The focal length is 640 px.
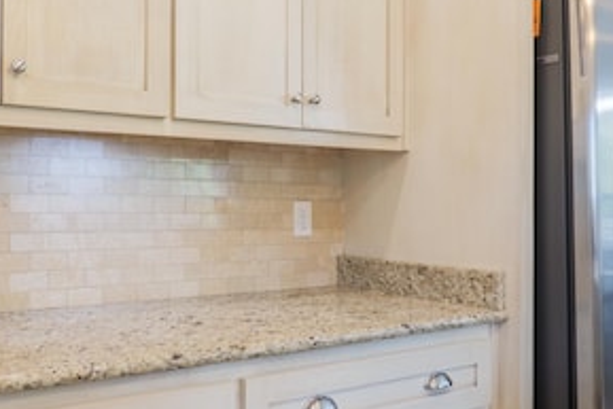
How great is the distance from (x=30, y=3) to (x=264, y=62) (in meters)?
0.65

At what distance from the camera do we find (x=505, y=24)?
1.85m

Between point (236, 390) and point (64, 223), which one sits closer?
point (236, 390)

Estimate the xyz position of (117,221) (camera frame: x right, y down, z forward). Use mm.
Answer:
(-566, 50, 1828)

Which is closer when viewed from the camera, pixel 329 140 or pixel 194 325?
pixel 194 325

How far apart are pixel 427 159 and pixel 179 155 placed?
30.7 inches

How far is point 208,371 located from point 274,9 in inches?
40.9

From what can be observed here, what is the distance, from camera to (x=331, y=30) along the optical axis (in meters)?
1.94

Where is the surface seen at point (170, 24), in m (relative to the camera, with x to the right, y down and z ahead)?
(-0.35, -0.46, 1.60)

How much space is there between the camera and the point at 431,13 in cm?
205

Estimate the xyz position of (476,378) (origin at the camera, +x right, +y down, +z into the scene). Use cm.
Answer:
(45, 48, 183)

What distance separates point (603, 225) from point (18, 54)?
1533 millimetres

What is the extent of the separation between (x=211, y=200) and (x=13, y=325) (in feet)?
2.53

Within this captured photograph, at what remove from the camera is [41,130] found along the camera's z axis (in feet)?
5.19

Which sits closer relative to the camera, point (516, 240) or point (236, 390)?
point (236, 390)

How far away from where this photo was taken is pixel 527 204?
1.84 metres

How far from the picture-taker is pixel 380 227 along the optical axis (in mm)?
2243

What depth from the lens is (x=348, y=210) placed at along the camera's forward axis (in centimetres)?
238

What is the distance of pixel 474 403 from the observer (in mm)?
1818

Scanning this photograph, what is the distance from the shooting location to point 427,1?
206cm

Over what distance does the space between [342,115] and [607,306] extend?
877mm
